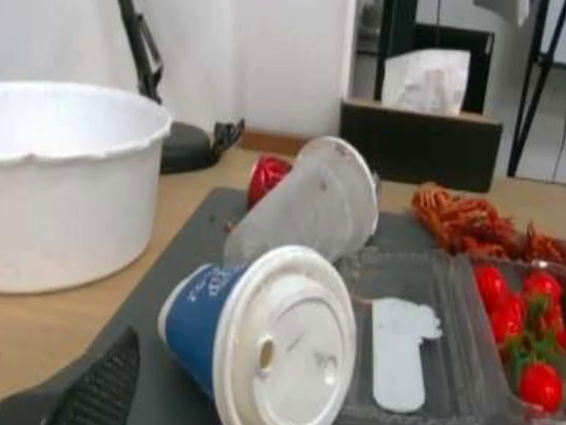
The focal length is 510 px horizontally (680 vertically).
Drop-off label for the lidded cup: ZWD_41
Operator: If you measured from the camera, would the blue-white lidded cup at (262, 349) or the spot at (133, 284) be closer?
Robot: The blue-white lidded cup at (262, 349).
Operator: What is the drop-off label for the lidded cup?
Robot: The drop-off label for the lidded cup is ZWD_41.
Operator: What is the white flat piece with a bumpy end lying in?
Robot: A clear plastic tray
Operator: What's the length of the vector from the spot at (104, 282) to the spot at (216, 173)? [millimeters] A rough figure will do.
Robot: About 288 mm.
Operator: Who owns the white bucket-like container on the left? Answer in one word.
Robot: Unknown
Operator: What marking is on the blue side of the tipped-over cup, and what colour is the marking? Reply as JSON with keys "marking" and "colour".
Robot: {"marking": "lettering", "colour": "white"}
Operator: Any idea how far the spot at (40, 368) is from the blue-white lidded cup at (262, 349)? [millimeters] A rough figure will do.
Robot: About 174 mm.
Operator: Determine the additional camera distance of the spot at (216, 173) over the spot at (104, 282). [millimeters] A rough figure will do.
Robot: About 269 mm.
